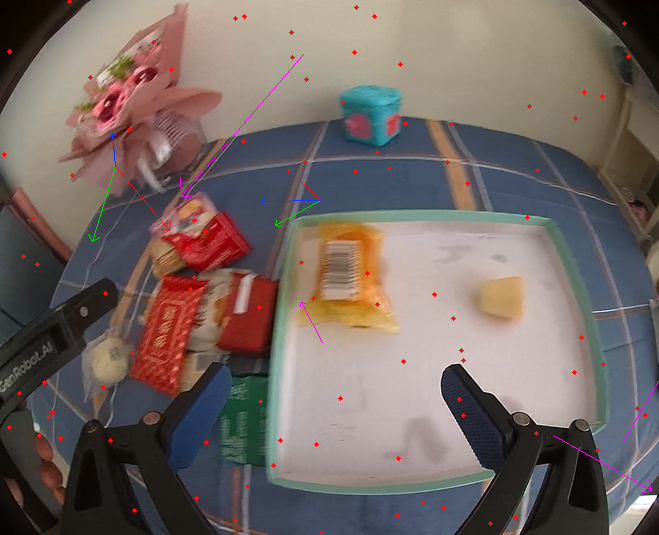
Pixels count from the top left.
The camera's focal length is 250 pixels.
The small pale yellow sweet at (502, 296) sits 17 centimetres from the camera.
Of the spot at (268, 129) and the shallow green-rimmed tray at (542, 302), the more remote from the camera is the spot at (268, 129).
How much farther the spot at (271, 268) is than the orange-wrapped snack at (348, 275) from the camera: 7 centimetres.
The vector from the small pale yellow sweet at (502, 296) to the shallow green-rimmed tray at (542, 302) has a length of 7 centimetres.
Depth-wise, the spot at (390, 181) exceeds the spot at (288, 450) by 12 centimetres.
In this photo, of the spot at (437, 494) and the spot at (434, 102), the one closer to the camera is the spot at (437, 494).
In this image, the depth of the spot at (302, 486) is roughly 13 centimetres.
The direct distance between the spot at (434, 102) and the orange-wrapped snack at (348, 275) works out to 42 centimetres.
